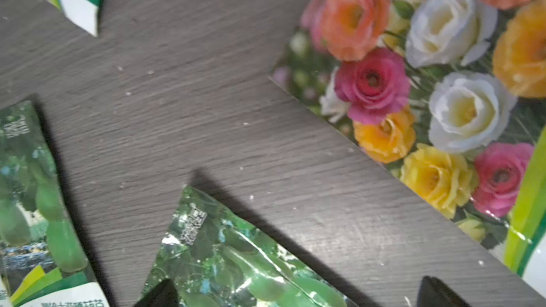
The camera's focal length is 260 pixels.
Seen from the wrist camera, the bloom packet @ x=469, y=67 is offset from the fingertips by 6.9 centimetres right.
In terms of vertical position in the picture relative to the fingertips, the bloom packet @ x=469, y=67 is further up.
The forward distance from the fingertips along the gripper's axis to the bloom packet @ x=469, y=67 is 5.0 centimetres.
